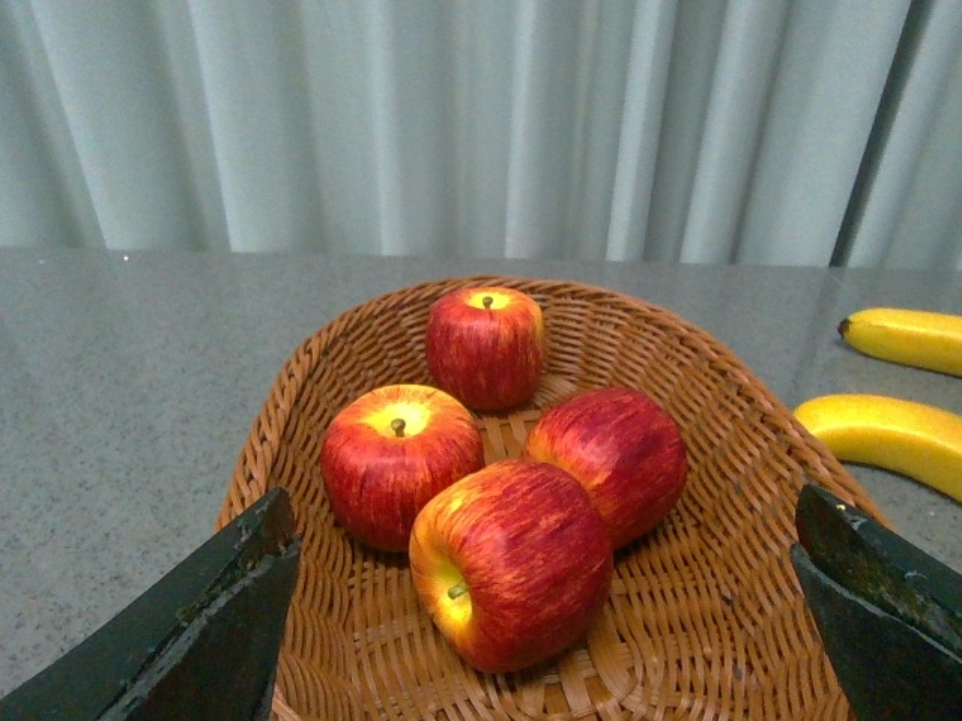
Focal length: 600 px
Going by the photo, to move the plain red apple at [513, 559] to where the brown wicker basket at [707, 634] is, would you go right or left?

right

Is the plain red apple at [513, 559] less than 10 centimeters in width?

yep

